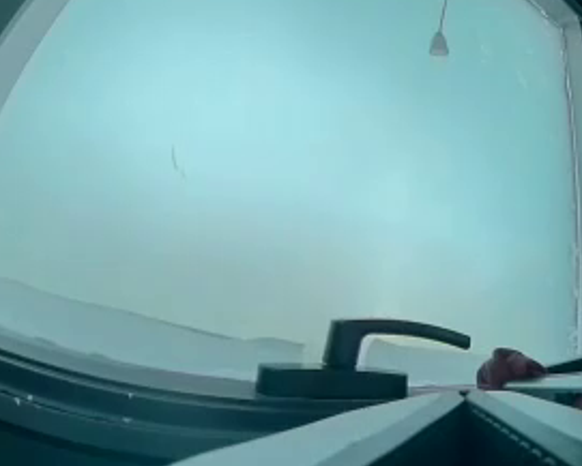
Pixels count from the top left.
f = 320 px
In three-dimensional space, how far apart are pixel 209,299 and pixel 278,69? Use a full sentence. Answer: The 3D distance between pixel 209,299 and pixel 278,69 comes to 21.9 centimetres.
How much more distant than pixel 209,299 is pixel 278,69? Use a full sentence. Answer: Relative to the camera, pixel 278,69 is deeper than pixel 209,299 by 4.9 centimetres.
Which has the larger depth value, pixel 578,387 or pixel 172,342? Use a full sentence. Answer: Seen from the camera, of pixel 578,387 and pixel 172,342 the further one is pixel 172,342.
